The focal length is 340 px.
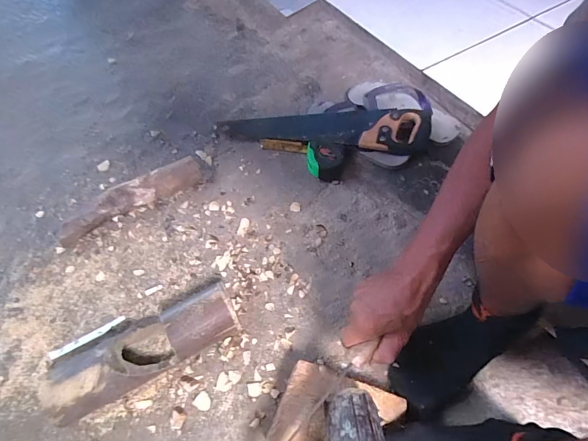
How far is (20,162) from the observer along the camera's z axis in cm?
72.9

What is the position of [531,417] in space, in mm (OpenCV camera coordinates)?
(332, 275, 483)

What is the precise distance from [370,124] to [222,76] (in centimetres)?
41.2

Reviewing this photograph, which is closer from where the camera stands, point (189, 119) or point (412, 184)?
point (412, 184)

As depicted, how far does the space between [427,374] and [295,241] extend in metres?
0.298

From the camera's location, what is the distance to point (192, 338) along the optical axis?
19.82 inches

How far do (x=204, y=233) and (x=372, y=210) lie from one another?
324mm

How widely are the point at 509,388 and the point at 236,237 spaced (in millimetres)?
494

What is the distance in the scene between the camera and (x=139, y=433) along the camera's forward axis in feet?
1.565

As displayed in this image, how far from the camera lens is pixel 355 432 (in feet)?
1.233

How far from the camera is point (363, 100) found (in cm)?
77.8

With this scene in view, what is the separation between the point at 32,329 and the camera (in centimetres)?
55.4

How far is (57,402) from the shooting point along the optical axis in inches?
17.82

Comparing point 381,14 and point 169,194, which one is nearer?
point 169,194

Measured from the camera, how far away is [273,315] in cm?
56.5

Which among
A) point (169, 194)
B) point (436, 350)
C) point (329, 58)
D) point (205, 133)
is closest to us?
point (436, 350)

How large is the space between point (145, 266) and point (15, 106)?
56.2cm

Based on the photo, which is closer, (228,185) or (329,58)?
(228,185)

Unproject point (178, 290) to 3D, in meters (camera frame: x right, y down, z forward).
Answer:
(-0.197, 0.119, 0.588)

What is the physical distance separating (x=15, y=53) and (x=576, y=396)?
4.572ft

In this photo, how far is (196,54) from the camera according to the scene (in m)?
0.913

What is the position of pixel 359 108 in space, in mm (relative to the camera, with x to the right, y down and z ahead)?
(140, -241, 742)

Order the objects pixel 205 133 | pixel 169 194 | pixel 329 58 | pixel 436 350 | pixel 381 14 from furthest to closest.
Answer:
pixel 381 14, pixel 329 58, pixel 205 133, pixel 169 194, pixel 436 350
